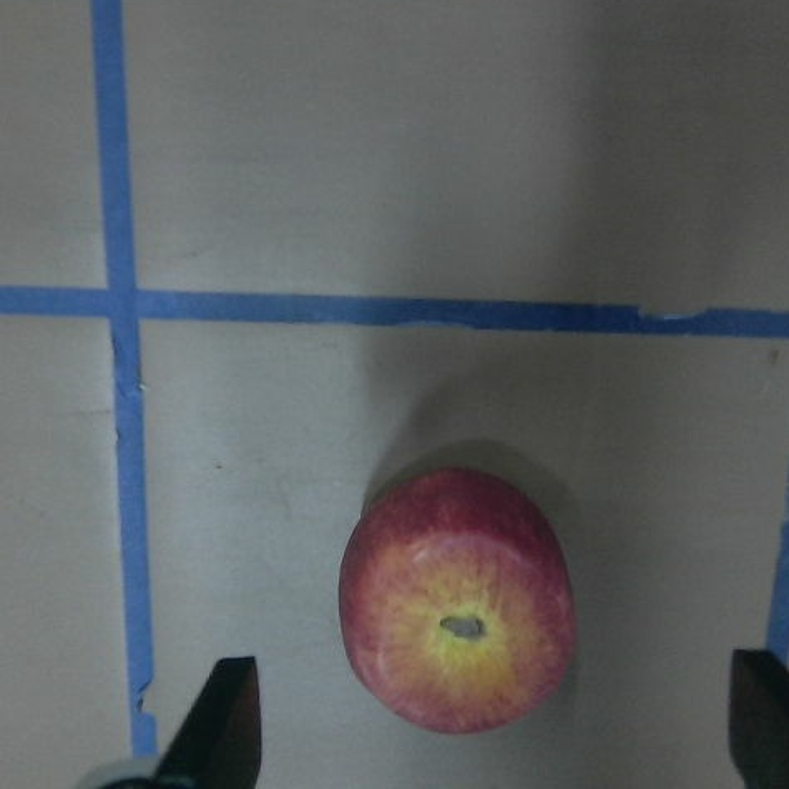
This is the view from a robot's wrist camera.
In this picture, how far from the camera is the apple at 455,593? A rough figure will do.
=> It's roughly 22 centimeters from the lens.
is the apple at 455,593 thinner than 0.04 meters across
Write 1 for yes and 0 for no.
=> 0
